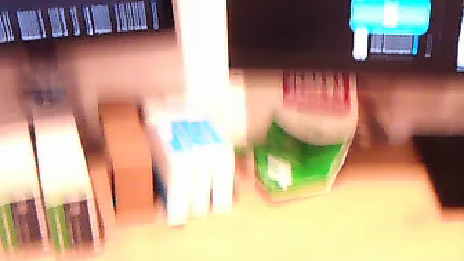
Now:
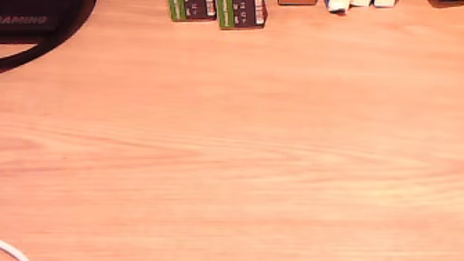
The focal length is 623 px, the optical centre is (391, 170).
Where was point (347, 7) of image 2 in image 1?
[186, 220]
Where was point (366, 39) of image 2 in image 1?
[206, 250]
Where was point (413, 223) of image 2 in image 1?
out of view
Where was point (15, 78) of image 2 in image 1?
out of view
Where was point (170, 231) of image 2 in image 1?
out of view
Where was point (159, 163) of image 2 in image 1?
out of view
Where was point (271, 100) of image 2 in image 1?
out of view
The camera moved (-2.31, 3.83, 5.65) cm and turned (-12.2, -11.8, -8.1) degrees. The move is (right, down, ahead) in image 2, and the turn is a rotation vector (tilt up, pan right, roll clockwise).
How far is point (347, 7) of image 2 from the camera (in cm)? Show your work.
Match in image 1: (186, 220)
Lens distortion: small
Corrected for the turn = (186, 220) rotated by (12.2, 11.8, 8.1) degrees = (324, 68)
Disparity in y = 68 - 7 = 61 px
Pixels from centre = 68 - 170 = -102 px
Depth = (focal length · move down - pixels from centre · move ahead) / disparity = (623 · 3.83 - (-102) · 5.65) / 61 = (2386.09 - (-576.3)) / 61 = 2962.39 / 61 = 48.6 cm
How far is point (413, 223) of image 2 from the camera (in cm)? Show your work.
Match in image 1: out of view, so can't triangulate
Depth ≈ 30.9 cm
